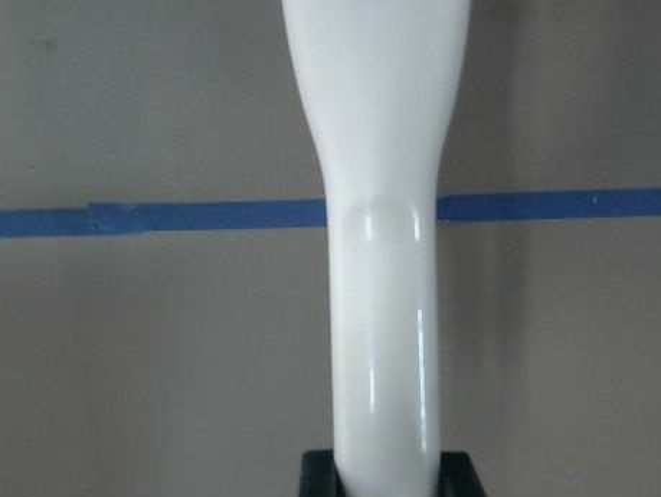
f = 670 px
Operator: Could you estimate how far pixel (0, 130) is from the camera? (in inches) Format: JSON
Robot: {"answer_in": 8.7}
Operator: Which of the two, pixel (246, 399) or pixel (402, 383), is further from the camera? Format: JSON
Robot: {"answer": "pixel (246, 399)"}
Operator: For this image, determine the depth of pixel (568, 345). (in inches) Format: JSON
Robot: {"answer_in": 9.5}
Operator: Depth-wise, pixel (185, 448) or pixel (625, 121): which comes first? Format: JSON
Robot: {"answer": "pixel (625, 121)"}
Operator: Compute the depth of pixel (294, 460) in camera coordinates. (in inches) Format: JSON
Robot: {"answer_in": 10.1}
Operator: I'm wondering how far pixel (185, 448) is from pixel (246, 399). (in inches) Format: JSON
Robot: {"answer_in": 1.3}
